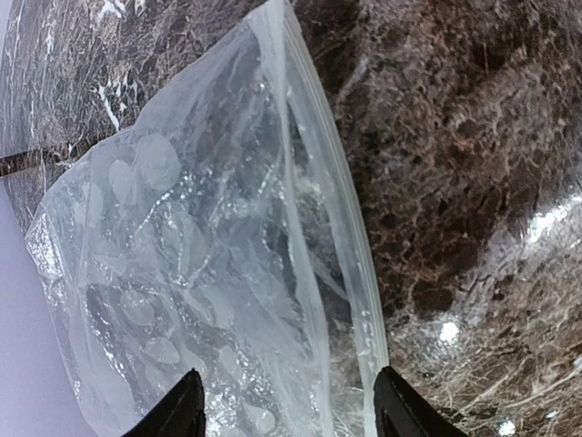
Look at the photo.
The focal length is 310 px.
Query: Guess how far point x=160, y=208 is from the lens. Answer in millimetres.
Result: 157
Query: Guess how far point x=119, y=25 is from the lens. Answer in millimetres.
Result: 142
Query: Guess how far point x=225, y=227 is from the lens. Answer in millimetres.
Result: 139
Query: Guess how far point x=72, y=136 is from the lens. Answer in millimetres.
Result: 207
